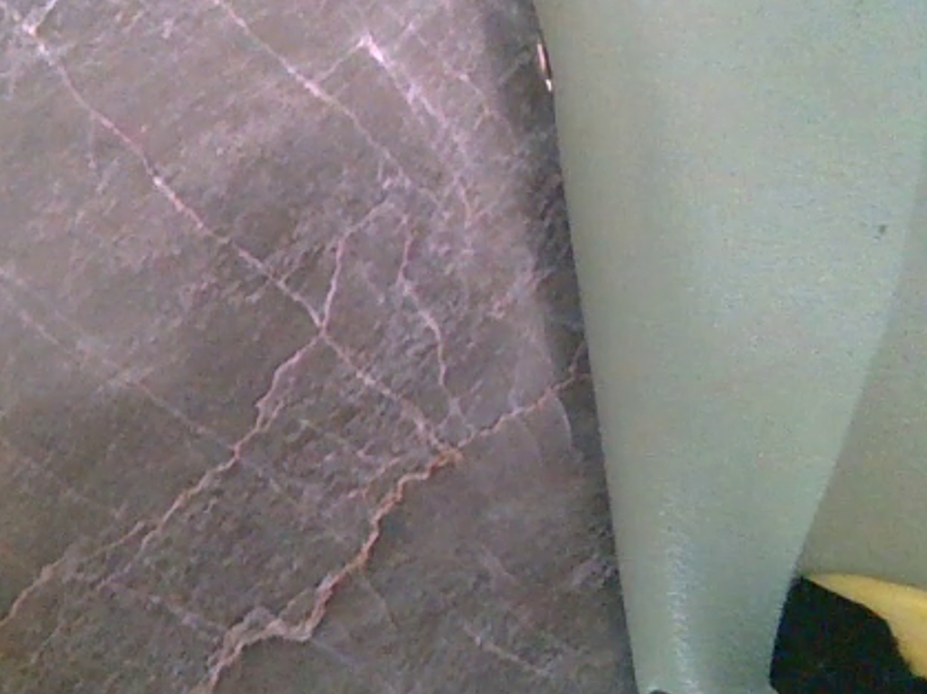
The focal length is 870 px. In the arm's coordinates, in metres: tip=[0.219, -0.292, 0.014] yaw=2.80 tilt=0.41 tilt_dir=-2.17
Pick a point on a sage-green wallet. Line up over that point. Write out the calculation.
Sage-green wallet: at (806, 3)
Spot straight below the gripper: (363, 598)
Offset right in the picture: about 0.041 m
Offset up in the picture: about 0.062 m
Picture right, in the arm's axes = (cos(yaw), sin(yaw)) = (cos(2.80), sin(2.80)) = (-0.942, 0.335)
Picture up, in the arm's axes = (-sin(yaw), cos(yaw)) = (-0.335, -0.942)
Move = offset right * picture right + offset up * picture up = 0.041 * (-0.942, 0.335) + 0.062 * (-0.335, -0.942) = (-0.059, -0.045) m
Target = tip + move = (0.219, -0.292) + (-0.059, -0.045) = (0.160, -0.337) m
Distance to move = sqrt((-0.059)^2 + (-0.045)^2) = 0.074 m
Lined up to begin with (within 0.02 m)? 0.074 >= 0.02, so no
